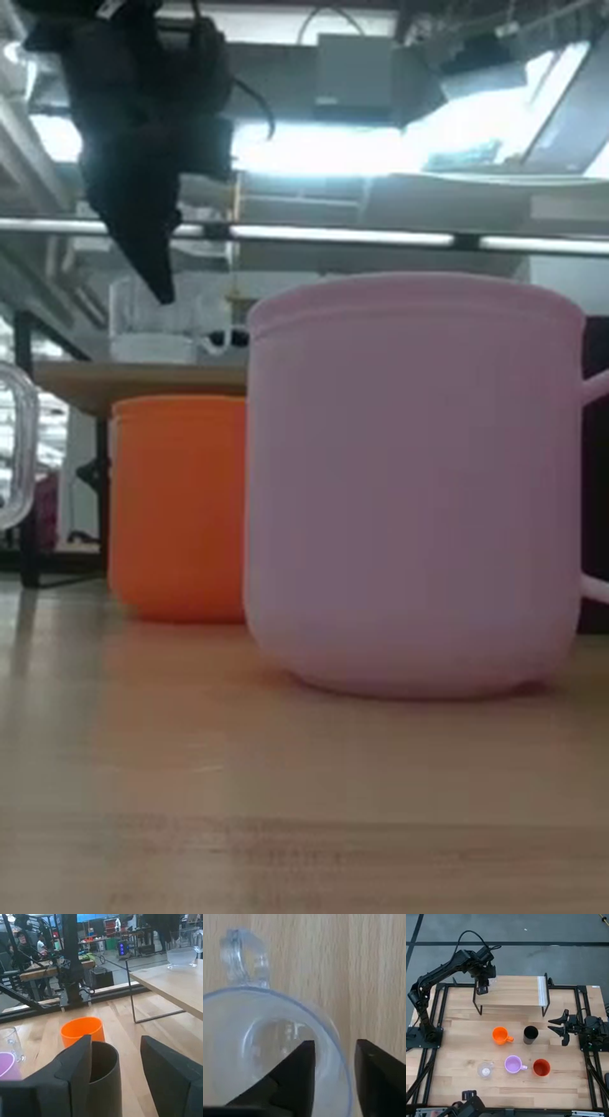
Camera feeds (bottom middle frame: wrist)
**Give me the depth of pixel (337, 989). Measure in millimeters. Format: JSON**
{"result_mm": 173}

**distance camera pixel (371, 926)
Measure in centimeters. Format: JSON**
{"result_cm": 16.8}

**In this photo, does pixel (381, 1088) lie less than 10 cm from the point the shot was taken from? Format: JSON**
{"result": true}

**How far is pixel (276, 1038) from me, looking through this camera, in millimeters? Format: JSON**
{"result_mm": 180}

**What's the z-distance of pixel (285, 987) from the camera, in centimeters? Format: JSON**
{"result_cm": 17.8}

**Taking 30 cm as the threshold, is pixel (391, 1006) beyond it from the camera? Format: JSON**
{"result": false}

